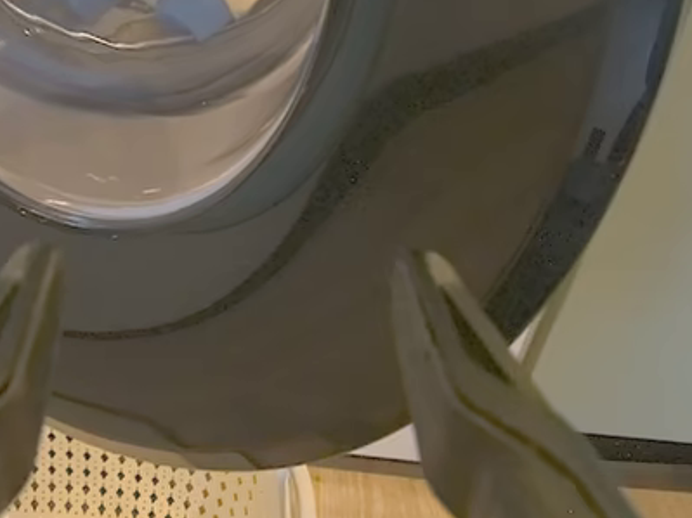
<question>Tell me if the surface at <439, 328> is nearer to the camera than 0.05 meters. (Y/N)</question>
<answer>N</answer>
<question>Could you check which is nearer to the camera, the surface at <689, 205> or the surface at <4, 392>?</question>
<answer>the surface at <4, 392></answer>
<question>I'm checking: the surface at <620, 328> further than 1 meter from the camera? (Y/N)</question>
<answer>N</answer>
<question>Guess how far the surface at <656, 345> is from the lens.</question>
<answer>0.638 meters</answer>
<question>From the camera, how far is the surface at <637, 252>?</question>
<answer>0.579 meters</answer>
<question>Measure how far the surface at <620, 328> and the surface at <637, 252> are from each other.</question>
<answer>0.069 meters</answer>
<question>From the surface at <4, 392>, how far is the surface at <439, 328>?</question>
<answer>0.045 meters</answer>
